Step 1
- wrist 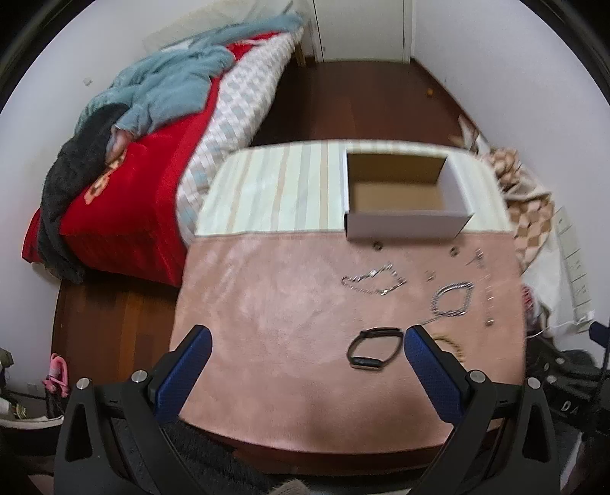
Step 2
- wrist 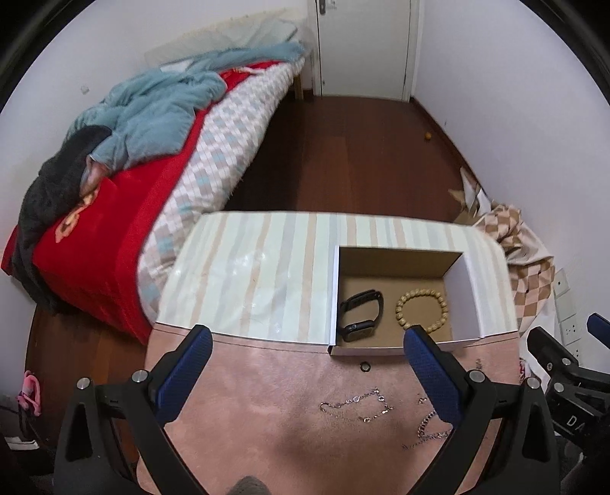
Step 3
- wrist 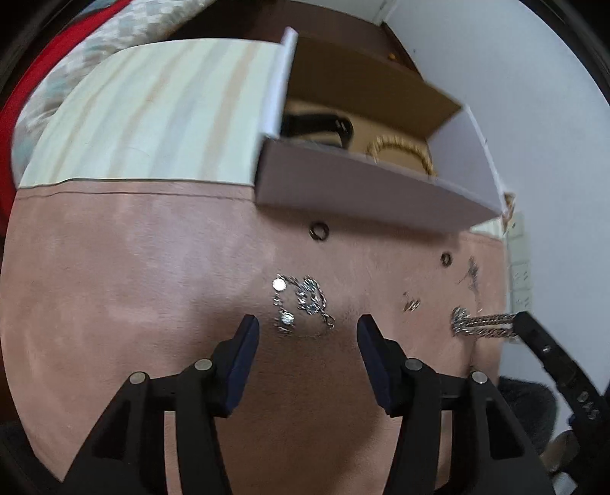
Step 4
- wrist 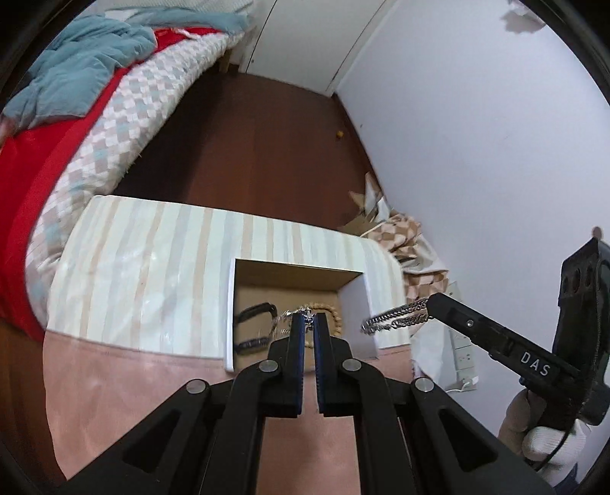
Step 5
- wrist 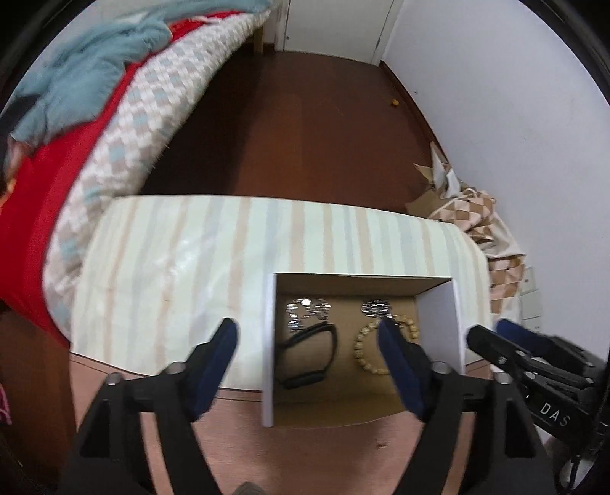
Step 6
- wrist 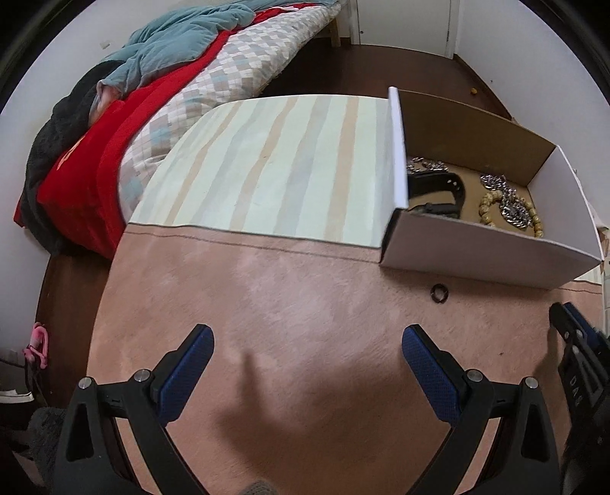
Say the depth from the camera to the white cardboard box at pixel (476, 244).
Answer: approx. 97 mm
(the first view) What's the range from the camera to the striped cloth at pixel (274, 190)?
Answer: approx. 405 mm
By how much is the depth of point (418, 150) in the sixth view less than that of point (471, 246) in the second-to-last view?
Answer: 115 mm
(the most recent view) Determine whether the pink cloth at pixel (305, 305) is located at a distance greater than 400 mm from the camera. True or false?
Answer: false
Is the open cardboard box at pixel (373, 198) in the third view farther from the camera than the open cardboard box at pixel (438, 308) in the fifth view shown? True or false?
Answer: false
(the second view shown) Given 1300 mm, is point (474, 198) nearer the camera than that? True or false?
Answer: true
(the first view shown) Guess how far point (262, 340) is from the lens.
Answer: approx. 301 mm
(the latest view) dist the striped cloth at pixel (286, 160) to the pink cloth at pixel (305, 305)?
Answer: approx. 136 mm
